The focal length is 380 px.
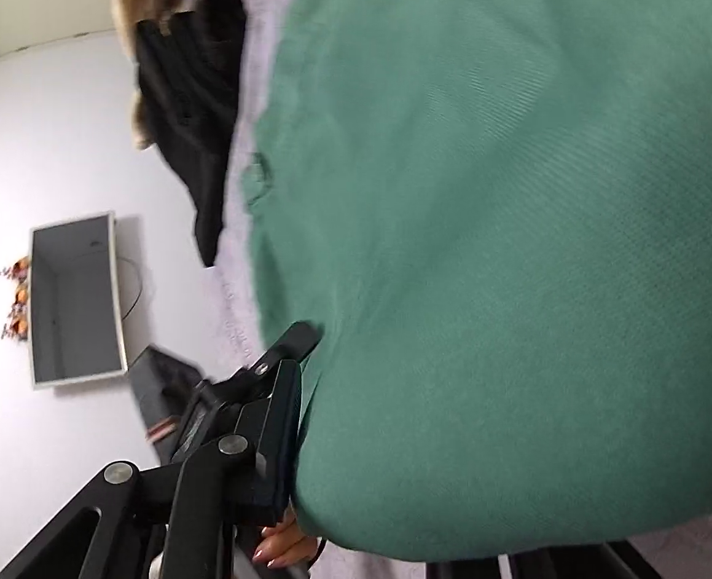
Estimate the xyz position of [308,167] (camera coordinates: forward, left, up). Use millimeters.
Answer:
(213, 27, 71)

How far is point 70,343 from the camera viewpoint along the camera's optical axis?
3.683 feet

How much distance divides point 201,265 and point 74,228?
23.87 inches

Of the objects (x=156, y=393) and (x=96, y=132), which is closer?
(x=156, y=393)

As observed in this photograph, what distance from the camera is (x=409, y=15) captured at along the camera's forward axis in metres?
0.115

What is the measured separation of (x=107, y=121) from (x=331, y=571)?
2038 millimetres

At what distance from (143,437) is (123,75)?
6.177ft

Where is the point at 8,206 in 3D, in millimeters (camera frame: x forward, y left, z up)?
(1165, 1595, 371)

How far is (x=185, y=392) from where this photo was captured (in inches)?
9.67

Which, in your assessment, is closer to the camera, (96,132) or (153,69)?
(153,69)

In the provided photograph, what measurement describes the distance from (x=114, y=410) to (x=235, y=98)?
1.279 meters

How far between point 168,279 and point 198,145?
46.18 inches

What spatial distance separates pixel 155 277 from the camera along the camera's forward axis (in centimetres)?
135.8

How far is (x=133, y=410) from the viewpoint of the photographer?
1.160 metres

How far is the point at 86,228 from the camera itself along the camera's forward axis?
4.207 feet

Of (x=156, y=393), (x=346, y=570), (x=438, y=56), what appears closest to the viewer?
(x=438, y=56)

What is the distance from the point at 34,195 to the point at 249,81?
1.692 meters

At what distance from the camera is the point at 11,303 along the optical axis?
106.5 centimetres

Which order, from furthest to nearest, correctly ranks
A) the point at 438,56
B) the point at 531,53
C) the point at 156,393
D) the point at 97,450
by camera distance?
the point at 97,450 > the point at 156,393 > the point at 438,56 > the point at 531,53

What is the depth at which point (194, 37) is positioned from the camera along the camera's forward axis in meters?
0.327

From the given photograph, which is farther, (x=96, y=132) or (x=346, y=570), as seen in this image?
(x=96, y=132)

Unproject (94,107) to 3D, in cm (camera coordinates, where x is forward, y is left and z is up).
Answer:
(147.5, 136.1, 95.4)

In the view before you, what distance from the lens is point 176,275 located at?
139.1cm
